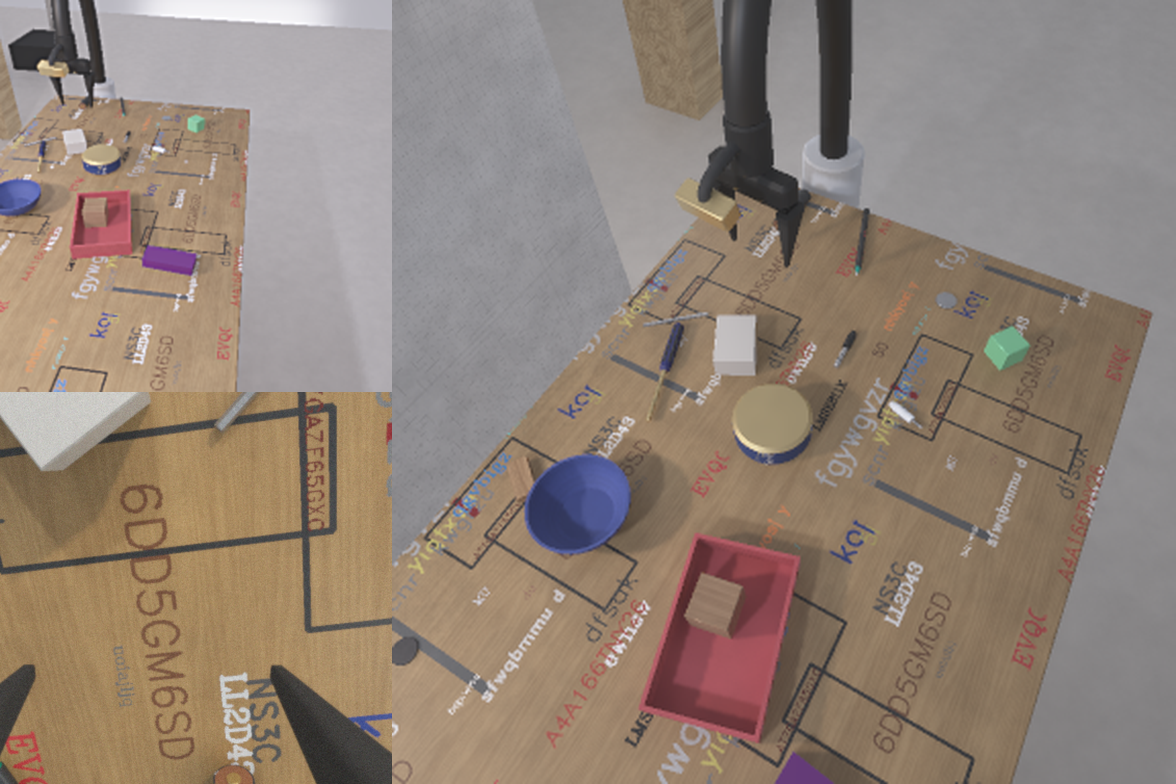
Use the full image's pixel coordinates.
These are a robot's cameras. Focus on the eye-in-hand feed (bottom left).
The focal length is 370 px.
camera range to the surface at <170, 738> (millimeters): 199
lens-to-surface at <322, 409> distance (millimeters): 152
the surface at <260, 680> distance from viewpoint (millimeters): 191
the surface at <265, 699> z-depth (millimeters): 195
